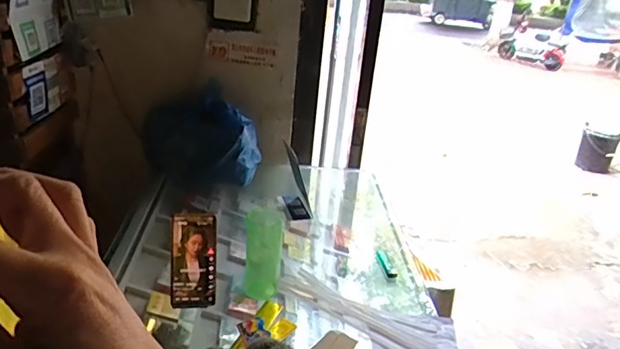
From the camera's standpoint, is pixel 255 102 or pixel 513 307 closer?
pixel 255 102

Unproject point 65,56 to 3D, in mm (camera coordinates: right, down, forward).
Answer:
(-552, -265, 1143)

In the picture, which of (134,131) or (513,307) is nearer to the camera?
(134,131)

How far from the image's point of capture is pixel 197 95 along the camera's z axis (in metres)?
1.262

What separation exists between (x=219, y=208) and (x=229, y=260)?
0.185m

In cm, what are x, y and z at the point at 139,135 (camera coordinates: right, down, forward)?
(-41.2, -9.5, 122.1)

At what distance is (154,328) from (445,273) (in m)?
2.200

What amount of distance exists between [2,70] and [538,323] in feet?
7.785

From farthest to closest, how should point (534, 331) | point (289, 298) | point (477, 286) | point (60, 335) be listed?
1. point (477, 286)
2. point (534, 331)
3. point (289, 298)
4. point (60, 335)

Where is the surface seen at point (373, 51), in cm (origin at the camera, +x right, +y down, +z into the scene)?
(17.2, -33.6, 138.4)

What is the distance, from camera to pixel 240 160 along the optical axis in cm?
121.6

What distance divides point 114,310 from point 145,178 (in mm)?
1078

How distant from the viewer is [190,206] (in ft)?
3.894

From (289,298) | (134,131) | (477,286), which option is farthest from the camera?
(477,286)

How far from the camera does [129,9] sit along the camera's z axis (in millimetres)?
1129

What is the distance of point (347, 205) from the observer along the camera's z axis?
60.93 inches

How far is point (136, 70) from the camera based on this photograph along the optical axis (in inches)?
46.82

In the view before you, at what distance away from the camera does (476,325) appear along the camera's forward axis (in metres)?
2.351

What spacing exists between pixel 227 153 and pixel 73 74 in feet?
1.324

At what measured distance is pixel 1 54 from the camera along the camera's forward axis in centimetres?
92.1

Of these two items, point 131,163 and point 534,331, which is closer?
point 131,163

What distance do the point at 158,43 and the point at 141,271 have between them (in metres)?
0.544

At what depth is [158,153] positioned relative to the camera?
1232 mm
